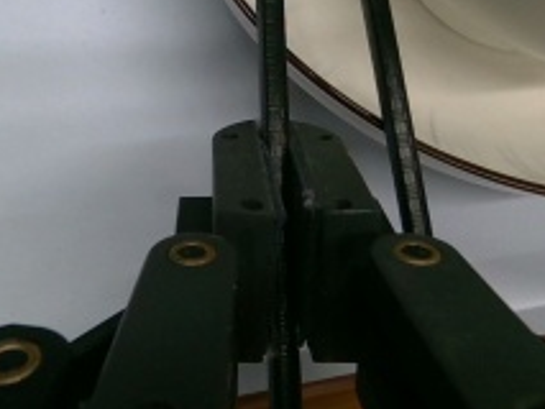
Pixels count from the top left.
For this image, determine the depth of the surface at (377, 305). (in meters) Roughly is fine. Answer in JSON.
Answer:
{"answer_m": 0.07}
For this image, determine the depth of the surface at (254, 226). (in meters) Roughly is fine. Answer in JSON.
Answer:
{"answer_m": 0.08}
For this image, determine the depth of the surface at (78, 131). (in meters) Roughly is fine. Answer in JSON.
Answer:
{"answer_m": 0.12}
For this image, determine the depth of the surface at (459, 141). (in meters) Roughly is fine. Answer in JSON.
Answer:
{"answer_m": 0.14}
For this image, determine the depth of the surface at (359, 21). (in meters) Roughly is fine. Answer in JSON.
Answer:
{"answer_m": 0.15}
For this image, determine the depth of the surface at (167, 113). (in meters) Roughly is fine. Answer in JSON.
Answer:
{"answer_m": 0.13}
